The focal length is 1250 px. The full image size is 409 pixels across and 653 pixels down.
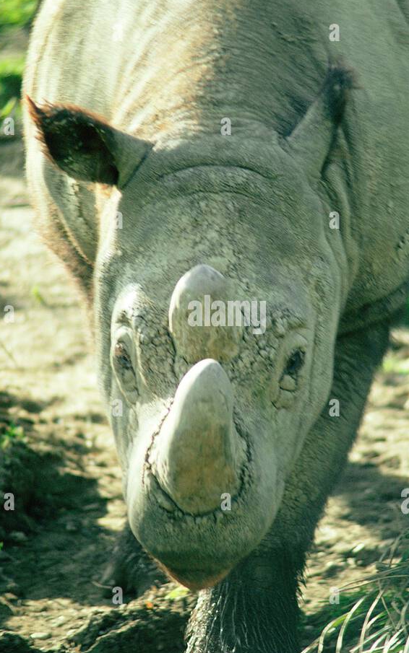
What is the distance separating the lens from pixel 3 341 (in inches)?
262

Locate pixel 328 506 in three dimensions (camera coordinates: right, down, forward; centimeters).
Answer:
(56, 81, 558)

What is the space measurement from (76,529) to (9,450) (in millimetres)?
455

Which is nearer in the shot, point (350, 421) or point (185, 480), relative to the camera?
point (185, 480)

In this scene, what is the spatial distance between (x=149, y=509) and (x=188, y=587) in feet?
0.98

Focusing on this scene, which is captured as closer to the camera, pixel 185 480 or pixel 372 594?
pixel 185 480

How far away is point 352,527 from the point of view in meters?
5.34

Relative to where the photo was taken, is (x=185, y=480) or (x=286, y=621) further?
(x=286, y=621)

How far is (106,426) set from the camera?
6.16 meters

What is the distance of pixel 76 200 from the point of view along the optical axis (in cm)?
445

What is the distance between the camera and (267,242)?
11.5 feet

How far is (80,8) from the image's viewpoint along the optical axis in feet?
15.2

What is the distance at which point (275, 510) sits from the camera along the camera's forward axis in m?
3.38

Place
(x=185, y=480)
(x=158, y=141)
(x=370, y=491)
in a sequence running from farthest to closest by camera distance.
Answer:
(x=370, y=491)
(x=158, y=141)
(x=185, y=480)

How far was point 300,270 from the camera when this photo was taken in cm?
360

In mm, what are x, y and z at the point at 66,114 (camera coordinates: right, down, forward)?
(-399, -615, 3629)

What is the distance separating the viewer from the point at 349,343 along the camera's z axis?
4.76 metres

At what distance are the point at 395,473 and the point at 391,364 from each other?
3.91 ft

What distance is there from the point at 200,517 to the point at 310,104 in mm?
1524

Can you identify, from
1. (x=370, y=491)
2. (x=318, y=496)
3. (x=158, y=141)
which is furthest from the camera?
(x=370, y=491)

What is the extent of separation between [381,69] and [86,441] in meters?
2.45

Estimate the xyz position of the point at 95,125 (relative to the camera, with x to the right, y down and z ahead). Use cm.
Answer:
(-32, -58, 362)

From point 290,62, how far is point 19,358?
296cm
